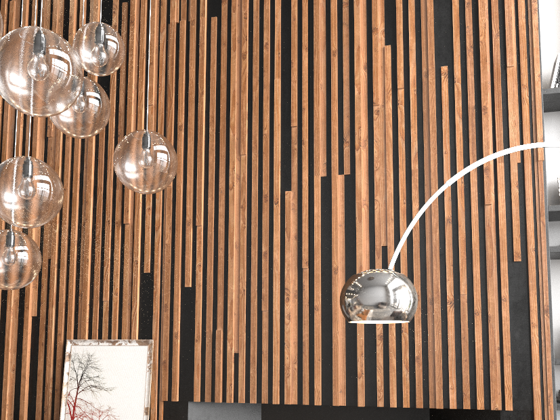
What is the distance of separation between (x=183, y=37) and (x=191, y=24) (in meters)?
0.12

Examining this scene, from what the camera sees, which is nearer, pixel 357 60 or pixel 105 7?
pixel 357 60

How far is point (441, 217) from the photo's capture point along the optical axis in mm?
4051

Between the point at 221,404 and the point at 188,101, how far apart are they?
232cm

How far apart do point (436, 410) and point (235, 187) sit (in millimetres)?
2183

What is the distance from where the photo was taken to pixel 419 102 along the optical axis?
4.27m

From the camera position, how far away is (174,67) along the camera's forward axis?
4.79 m

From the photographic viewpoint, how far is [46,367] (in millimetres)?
4459

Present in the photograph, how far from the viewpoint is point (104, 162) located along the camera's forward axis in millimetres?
4772

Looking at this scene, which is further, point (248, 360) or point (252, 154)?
point (252, 154)

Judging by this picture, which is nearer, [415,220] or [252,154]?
[415,220]

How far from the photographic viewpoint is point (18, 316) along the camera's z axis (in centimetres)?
465

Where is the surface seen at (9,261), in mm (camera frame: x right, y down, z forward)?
(-1018, 191, 2207)

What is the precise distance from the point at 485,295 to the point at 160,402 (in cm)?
241

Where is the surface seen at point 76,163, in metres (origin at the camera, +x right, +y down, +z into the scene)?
(-1.62, -0.36, 4.80)

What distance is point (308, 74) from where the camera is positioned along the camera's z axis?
177 inches

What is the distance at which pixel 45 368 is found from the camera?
14.7 ft

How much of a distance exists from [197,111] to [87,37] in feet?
8.92

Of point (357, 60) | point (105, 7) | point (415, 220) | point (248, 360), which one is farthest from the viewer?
point (105, 7)

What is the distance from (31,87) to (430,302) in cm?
300

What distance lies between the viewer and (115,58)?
78.9 inches

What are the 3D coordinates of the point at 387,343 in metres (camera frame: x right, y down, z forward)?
(0.73, 0.90, 3.94)

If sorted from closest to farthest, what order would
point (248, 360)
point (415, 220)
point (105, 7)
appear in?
1. point (415, 220)
2. point (248, 360)
3. point (105, 7)
